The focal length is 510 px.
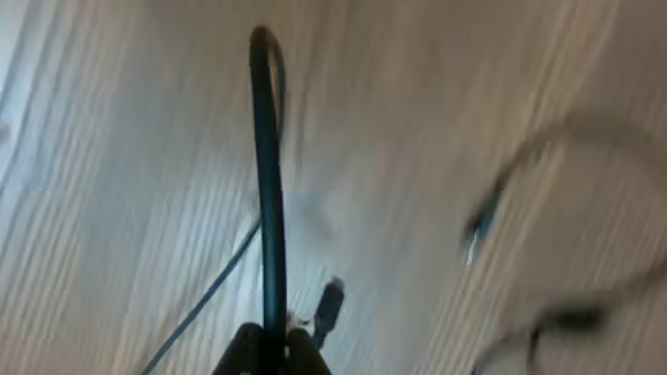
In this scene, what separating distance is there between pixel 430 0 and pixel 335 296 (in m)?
0.198

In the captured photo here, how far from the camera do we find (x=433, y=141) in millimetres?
330

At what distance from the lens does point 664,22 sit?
340 mm

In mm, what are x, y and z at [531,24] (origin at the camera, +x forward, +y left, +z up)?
(325, -122, 102)

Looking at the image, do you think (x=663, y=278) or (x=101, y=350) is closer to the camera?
(x=101, y=350)

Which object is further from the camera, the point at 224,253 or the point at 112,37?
the point at 224,253

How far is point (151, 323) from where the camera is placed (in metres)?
0.324

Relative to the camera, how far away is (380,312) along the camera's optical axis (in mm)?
350

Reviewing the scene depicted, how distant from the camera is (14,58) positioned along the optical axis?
0.906 feet

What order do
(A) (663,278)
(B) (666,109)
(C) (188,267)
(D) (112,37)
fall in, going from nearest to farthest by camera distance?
1. (D) (112,37)
2. (C) (188,267)
3. (B) (666,109)
4. (A) (663,278)

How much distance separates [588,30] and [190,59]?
0.250m

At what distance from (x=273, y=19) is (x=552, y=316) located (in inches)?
10.96

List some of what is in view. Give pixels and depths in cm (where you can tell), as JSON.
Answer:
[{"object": "black cable", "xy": [269, 172]}, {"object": "small plug", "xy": [328, 304], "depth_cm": 34.2}]

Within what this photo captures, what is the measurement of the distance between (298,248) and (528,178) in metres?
0.158

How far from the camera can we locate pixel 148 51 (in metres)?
0.289

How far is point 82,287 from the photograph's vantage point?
1.022ft

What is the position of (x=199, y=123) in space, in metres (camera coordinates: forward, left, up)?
(0.303, 0.083, 0.040)

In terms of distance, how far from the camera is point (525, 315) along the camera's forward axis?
0.368 m
